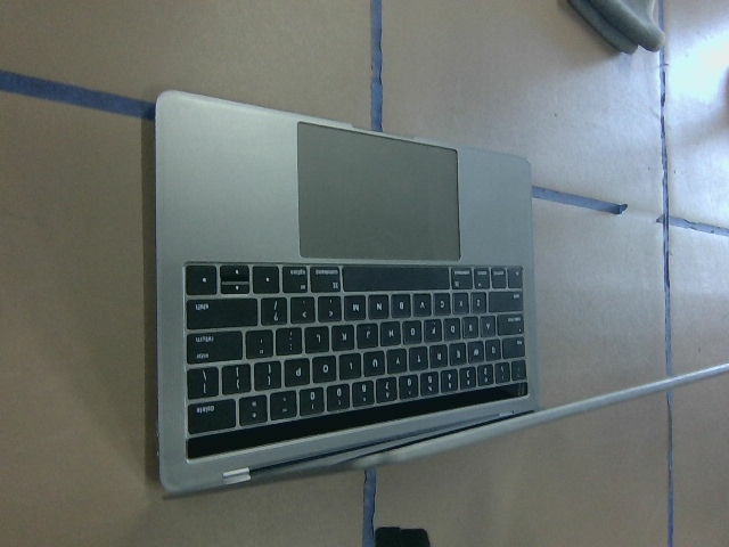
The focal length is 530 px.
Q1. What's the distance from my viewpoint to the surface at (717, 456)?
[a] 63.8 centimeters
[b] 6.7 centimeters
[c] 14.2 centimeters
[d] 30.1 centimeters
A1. a

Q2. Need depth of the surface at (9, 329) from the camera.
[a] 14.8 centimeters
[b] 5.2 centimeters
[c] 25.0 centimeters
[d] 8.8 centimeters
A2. c

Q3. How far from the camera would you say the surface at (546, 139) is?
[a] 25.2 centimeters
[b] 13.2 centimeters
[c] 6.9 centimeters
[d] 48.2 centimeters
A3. d

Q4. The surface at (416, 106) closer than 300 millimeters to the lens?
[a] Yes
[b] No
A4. b

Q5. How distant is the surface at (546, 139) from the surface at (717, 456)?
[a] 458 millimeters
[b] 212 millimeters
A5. a

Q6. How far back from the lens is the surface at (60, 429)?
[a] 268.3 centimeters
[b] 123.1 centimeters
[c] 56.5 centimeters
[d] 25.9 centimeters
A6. d

